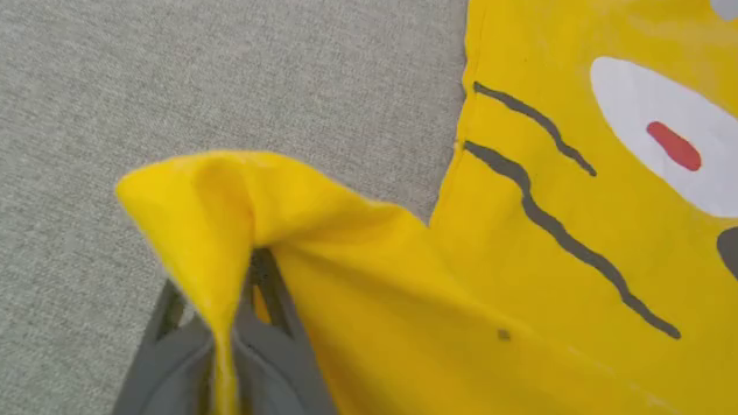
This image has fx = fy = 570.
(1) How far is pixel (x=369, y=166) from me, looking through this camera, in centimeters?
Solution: 18 cm
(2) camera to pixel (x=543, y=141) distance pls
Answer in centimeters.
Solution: 21 cm
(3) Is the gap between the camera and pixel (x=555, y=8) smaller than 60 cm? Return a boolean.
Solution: True
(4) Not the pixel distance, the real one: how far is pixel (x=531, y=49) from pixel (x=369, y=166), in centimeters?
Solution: 10 cm
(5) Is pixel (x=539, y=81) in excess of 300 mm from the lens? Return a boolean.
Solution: False
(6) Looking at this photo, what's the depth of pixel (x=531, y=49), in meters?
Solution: 0.24 m
